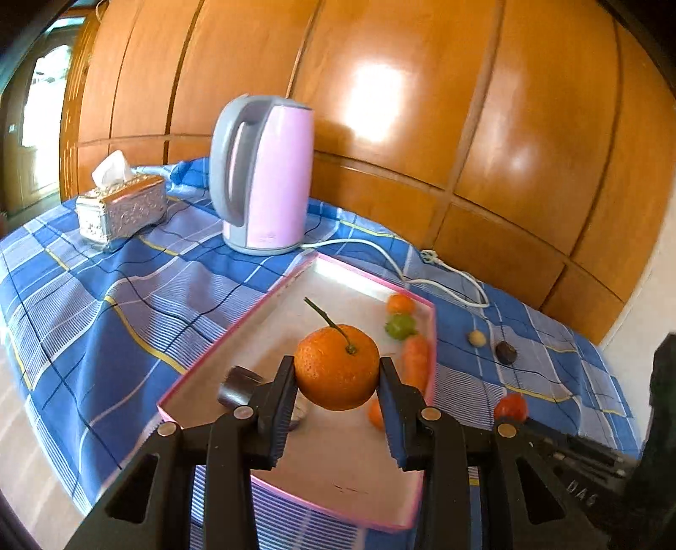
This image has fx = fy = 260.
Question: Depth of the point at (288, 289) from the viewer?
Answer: It's 315 millimeters away.

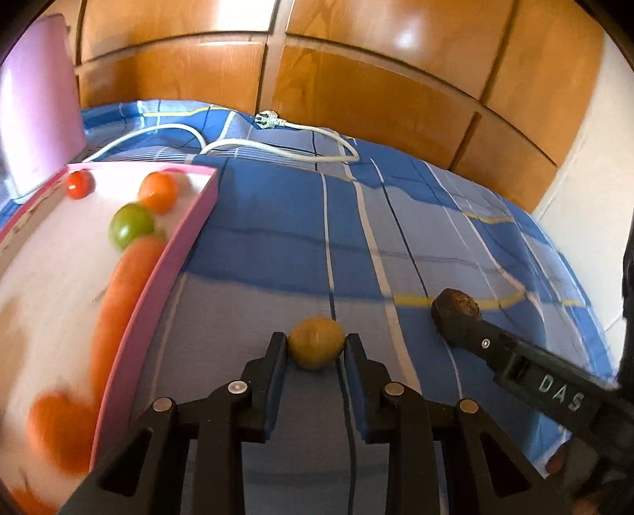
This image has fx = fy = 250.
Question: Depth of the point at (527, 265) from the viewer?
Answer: It's 236 millimeters away.

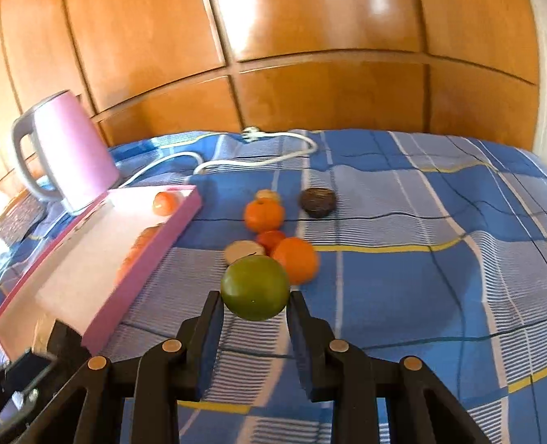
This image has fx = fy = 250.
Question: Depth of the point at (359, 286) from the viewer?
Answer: It's 193 millimeters away.

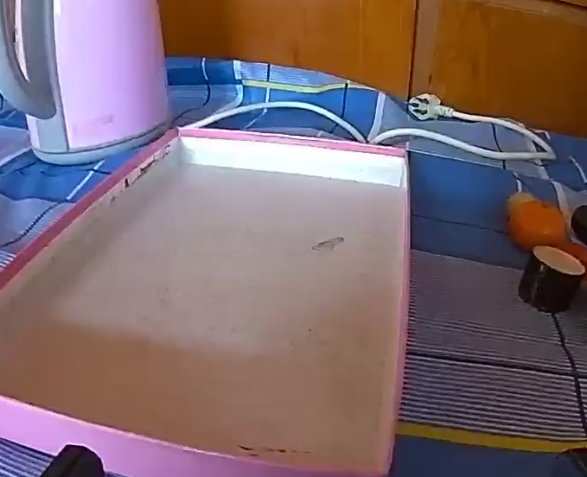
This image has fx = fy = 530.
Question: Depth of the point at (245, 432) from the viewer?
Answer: It's 191 millimeters away.

